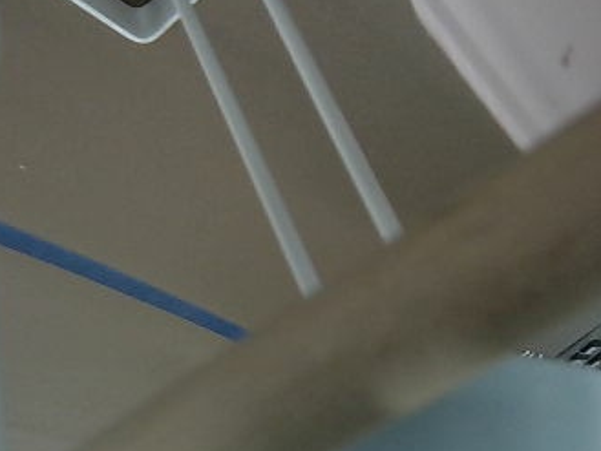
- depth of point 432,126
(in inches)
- 12.3 inches
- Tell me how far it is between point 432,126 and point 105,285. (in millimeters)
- 142 millimeters
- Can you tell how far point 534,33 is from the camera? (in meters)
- 0.127 meters
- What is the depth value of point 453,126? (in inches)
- 12.4 inches
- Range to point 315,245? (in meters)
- 0.350 meters
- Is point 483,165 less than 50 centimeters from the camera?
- Yes
